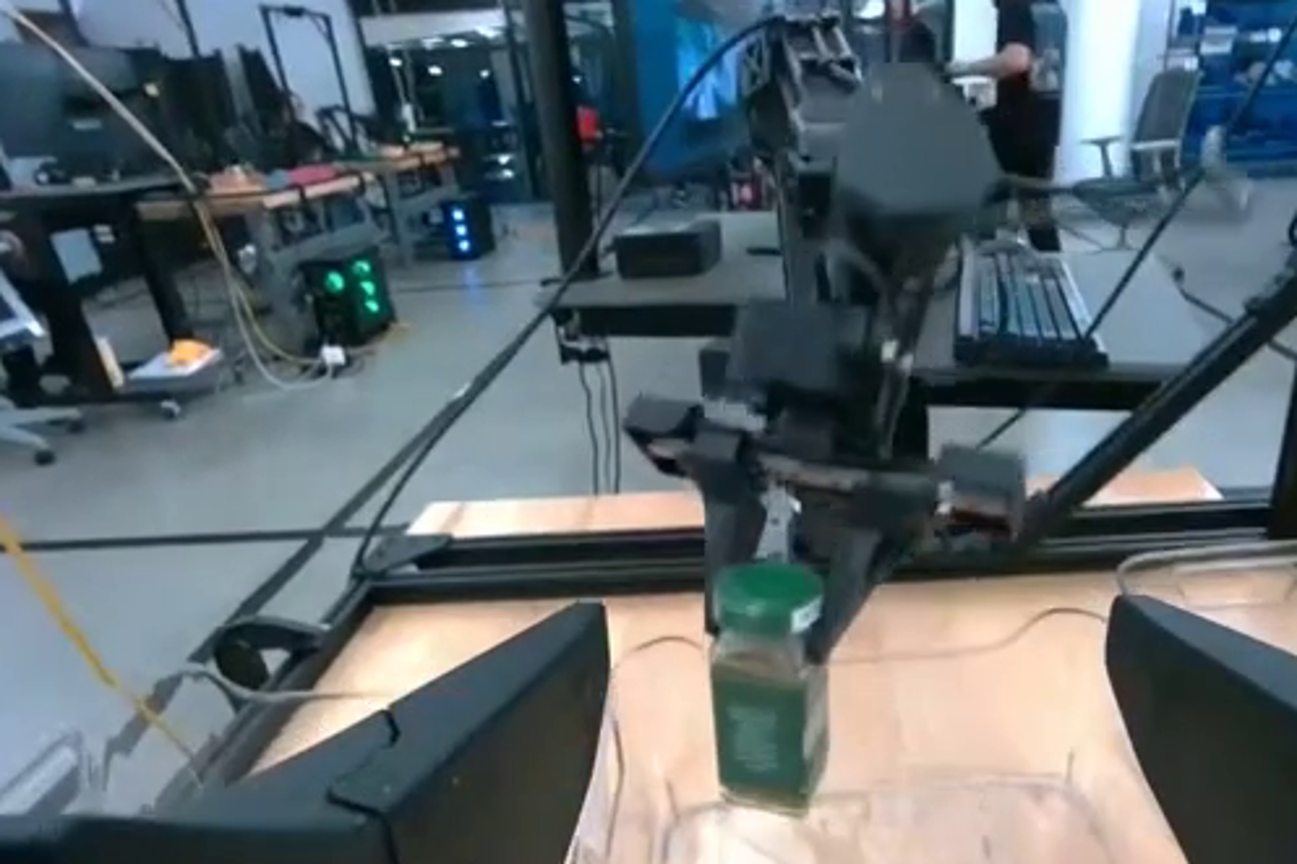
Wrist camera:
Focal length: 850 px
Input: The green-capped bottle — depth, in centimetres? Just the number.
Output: 33.4
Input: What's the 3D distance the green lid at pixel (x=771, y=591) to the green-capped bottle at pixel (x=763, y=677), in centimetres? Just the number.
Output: 3.4
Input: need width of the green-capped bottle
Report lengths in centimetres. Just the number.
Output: 4.5
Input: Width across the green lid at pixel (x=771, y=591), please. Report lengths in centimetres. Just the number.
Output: 4.2
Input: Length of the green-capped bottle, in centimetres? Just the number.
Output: 10.4
